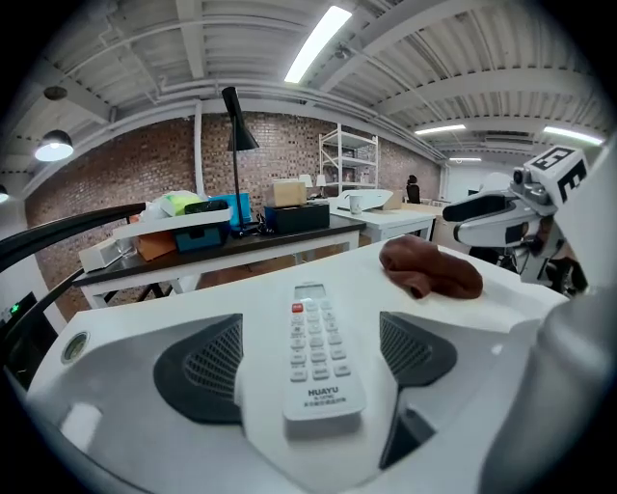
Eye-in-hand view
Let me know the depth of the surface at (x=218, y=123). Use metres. 1.724
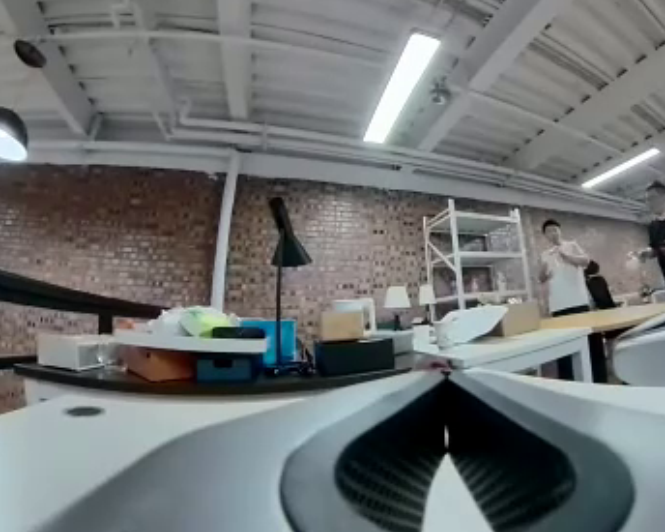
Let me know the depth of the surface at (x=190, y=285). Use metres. 2.912
